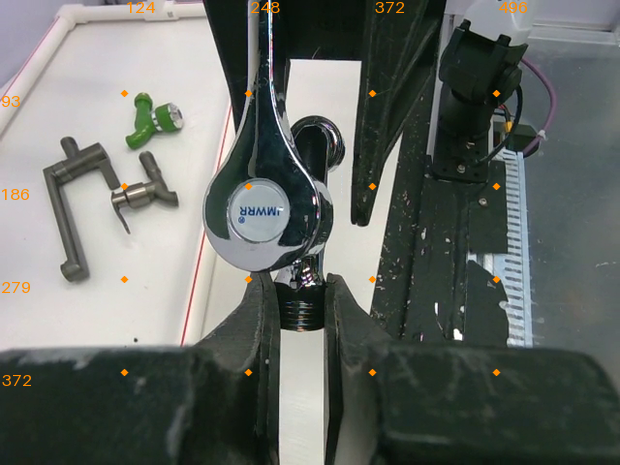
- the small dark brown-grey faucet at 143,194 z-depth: 48.2 centimetres
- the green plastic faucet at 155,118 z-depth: 54.9 centimetres
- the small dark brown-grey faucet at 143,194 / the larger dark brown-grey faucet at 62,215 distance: 10.1 centimetres
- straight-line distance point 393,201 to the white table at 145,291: 31.8 centimetres
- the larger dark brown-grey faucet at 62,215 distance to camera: 46.8 centimetres
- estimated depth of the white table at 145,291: 43.2 centimetres
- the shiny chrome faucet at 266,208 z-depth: 10.6 centimetres
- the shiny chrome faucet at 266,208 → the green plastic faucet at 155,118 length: 51.8 centimetres
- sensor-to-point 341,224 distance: 47.0 centimetres
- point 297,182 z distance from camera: 10.6 centimetres
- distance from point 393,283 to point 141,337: 27.9 centimetres
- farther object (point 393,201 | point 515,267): point 393,201
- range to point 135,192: 47.7 centimetres
